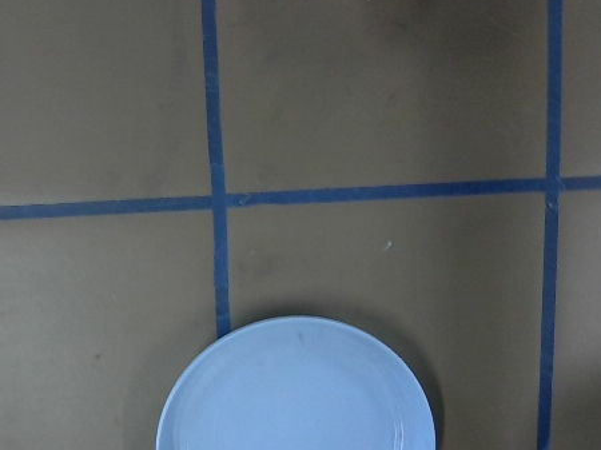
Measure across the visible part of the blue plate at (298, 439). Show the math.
Actual size: about 20.0 cm
Opposite edges: (156, 448), (434, 448)
Size in the image = 434 - 156 = 278 px
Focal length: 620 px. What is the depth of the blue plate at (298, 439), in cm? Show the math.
Distance from the camera = focal length * actual size / size in the image = 620 * 20.0 / 278 = 44.6 cm
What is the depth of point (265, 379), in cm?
45.9
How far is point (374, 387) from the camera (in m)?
0.459
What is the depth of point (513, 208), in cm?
44.5
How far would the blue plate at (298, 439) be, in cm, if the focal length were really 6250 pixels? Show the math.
Distance from the camera = focal length * actual size / size in the image = 6250 * 20.0 / 278 = 449.6 cm
